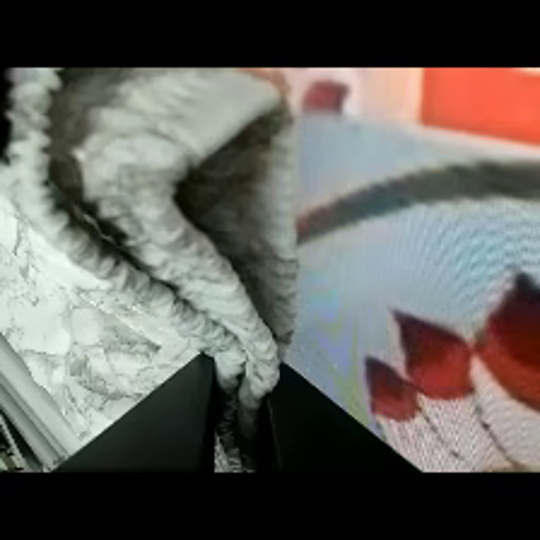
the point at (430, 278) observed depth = 104 mm
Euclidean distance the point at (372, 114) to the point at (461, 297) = 37 mm
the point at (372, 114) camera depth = 97 mm
